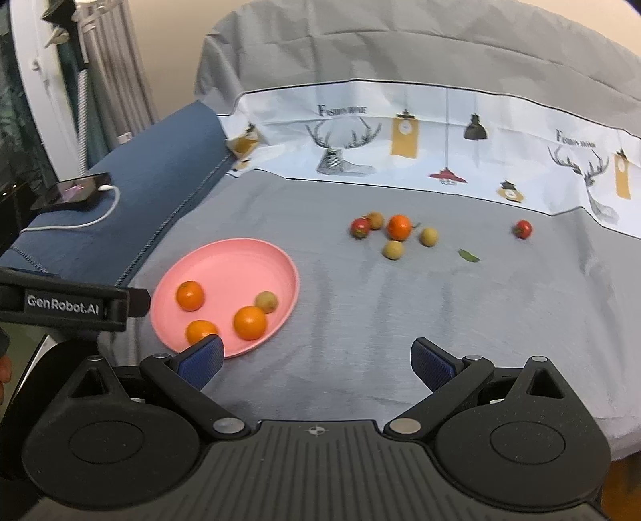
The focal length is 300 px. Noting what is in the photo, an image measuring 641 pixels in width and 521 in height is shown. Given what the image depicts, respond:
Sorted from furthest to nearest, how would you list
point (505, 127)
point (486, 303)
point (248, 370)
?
point (505, 127)
point (486, 303)
point (248, 370)

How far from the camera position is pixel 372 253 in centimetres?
43.5

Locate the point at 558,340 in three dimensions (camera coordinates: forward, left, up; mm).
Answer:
(283, -306, -91)

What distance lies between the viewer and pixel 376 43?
53.2cm

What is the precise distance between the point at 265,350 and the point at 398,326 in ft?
0.514

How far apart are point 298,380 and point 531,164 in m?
0.668

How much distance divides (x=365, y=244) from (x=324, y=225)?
3.23 inches

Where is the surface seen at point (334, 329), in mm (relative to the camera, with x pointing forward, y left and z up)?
(346, -19, -70)

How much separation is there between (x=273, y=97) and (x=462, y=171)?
1.561ft

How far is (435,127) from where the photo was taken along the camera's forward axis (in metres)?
0.606

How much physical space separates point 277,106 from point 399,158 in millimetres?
326

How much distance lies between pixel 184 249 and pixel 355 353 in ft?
1.026

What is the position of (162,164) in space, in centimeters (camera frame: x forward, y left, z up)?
(46.7, 28.1, 18.8)

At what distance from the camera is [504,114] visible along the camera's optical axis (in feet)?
1.748

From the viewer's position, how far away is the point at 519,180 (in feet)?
1.733

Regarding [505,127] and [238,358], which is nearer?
[238,358]

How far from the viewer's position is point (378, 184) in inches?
22.31

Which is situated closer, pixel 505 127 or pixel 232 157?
pixel 505 127

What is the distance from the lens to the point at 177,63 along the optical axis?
0.802m

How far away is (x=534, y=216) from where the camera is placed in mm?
456

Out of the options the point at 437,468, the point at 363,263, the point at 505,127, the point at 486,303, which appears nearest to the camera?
the point at 437,468

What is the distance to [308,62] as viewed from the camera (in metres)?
0.594

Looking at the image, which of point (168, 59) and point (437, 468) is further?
point (168, 59)
